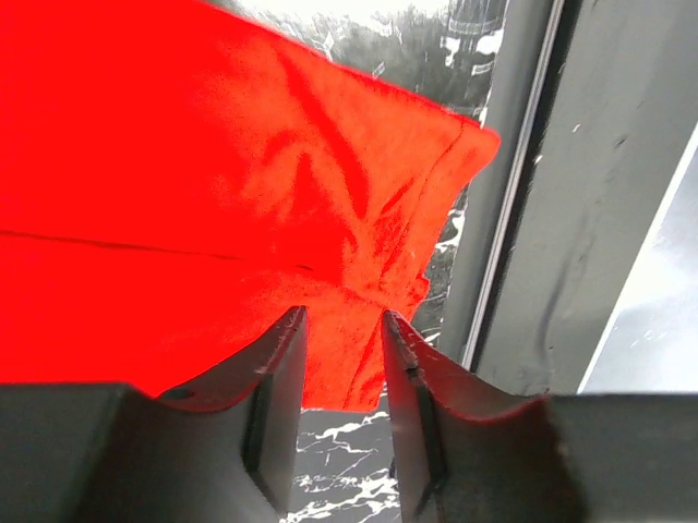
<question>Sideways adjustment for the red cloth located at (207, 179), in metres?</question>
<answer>Left 0.07 metres</answer>
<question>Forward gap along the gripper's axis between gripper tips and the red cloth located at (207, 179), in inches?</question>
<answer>3 inches</answer>
